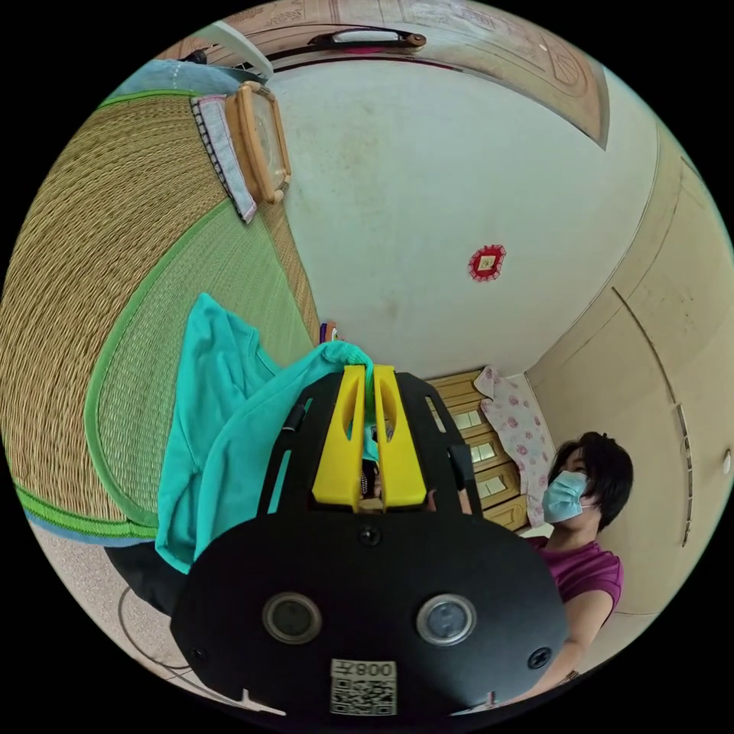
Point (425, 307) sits 61.4 in from the camera.
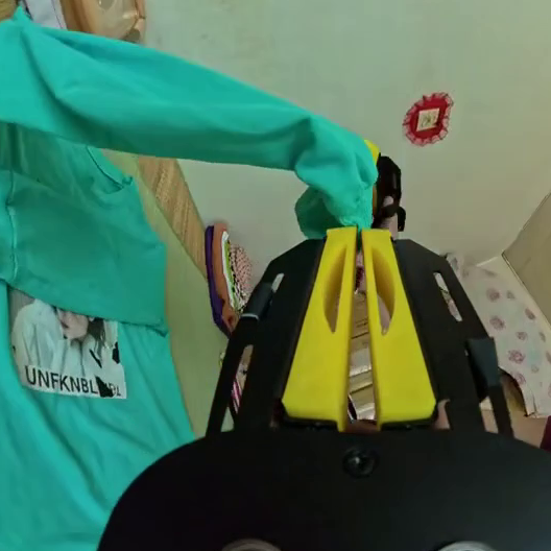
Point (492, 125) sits 47.6 in from the camera.
